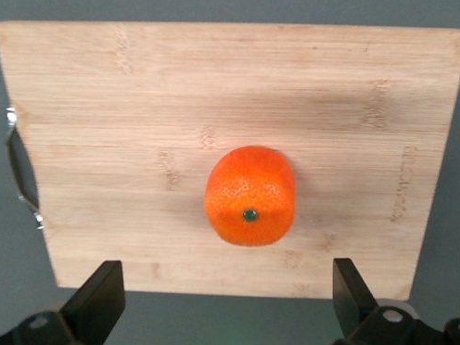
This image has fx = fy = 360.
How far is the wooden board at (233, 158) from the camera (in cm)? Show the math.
Actual size ≈ 32.5 cm
Edge pixels: (29, 154), (440, 164)
Size in pixels = √((440 - 29)² + (164 - 154)²) = 411 px
Distance = focal length × actual size / size in pixels = 360 × 32.5 / 411 = 28.5 cm
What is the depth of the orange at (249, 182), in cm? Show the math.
Actual size ≈ 7.1 cm
Edge pixels: (249, 146), (249, 245)
Size in pixels = 245 - 146 = 99 px
Distance = focal length × actual size / size in pixels = 360 × 7.1 / 99 = 25.8 cm
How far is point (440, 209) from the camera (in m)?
0.30
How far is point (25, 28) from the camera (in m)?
0.25
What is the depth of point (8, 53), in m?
0.26
